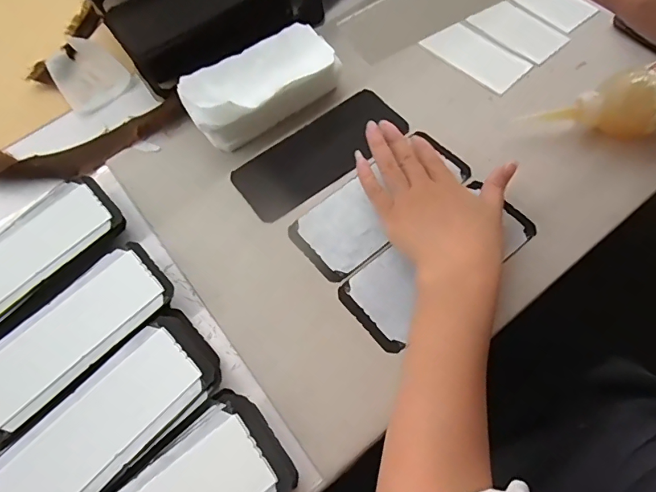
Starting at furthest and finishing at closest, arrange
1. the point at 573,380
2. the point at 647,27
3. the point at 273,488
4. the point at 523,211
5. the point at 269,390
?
the point at 573,380 > the point at 523,211 > the point at 269,390 > the point at 273,488 > the point at 647,27

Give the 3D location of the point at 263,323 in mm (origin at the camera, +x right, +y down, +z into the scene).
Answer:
(-52, 63, 362)

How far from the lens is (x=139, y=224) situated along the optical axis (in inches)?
16.01

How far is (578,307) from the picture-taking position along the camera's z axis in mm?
570

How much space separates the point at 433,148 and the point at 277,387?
246 mm

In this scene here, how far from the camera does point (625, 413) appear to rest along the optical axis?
1.350ft

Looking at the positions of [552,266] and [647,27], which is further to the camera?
[552,266]

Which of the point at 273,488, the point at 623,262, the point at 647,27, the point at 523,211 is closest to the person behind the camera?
the point at 647,27

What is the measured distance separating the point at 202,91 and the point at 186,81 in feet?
0.069

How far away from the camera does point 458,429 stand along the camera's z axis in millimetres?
268

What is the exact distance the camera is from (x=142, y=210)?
1.358 feet

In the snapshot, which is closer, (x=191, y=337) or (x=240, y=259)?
(x=191, y=337)

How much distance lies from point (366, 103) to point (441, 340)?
0.868 ft

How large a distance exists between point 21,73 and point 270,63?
0.286m

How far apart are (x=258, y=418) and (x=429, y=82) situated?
1.147 feet

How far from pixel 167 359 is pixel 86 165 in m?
0.230

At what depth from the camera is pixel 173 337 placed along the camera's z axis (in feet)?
1.106

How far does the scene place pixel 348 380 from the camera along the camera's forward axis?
33.4cm

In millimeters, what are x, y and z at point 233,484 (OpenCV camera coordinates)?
(-60, 153, 286)

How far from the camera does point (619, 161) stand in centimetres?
39.2

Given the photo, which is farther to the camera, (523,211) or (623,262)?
(623,262)

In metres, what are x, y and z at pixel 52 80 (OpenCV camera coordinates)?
(-0.297, -0.178, 0.481)

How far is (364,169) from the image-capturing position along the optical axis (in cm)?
38.1
